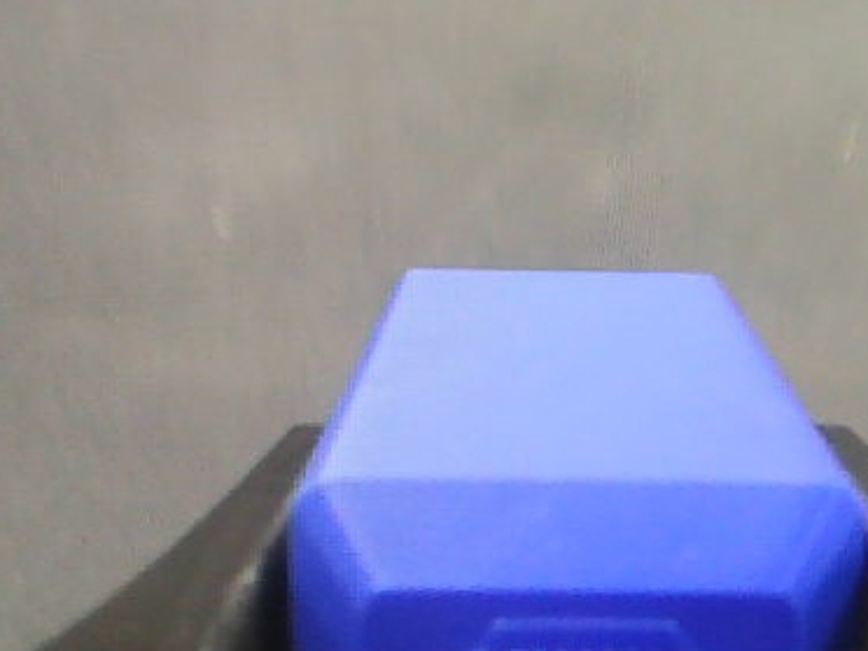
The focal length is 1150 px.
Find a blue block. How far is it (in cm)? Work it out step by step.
Pixel: (582, 533)
Edge pixels: (290, 548), (866, 548)
Size in pixels = 866 - 290 = 576 px
Physical size ≈ 4.6 cm
Depth = focal length × physical size / size in pixels = 1150 × 4.6 / 576 = 9.2 cm
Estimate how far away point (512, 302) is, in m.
0.14
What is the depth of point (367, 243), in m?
0.45
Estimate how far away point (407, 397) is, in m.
0.11
